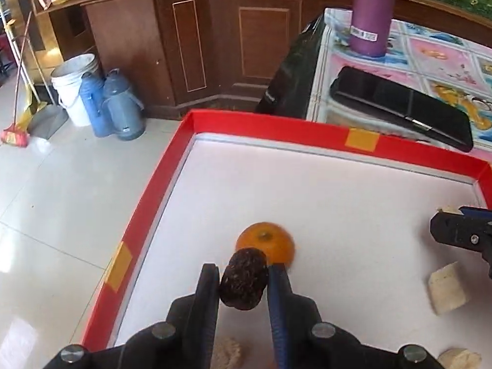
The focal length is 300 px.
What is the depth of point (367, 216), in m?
0.190
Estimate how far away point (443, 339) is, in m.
0.134
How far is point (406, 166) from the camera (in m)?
0.216
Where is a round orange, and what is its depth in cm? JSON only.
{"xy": [266, 236], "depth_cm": 15.0}
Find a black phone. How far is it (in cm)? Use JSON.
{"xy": [375, 96], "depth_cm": 28.5}
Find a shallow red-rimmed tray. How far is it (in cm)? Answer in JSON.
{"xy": [357, 198], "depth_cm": 20.0}
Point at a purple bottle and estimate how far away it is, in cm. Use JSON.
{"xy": [375, 5], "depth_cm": 33.0}
